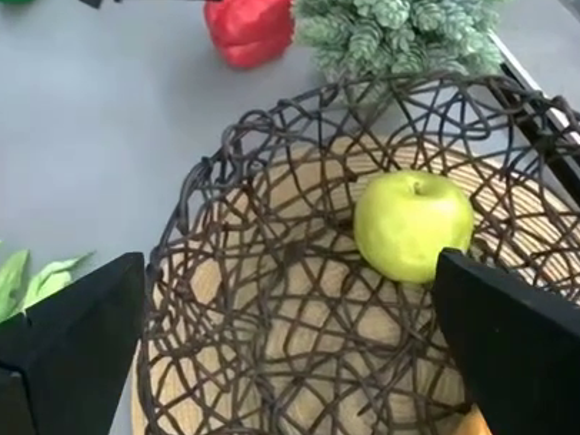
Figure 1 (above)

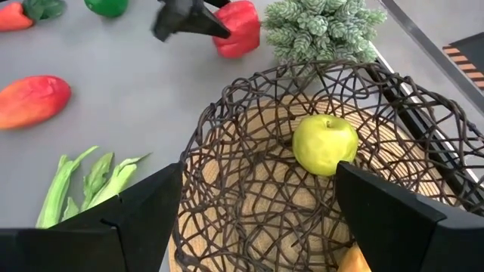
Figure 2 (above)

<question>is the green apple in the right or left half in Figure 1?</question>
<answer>Right.</answer>
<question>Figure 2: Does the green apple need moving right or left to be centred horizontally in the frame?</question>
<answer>Left.</answer>
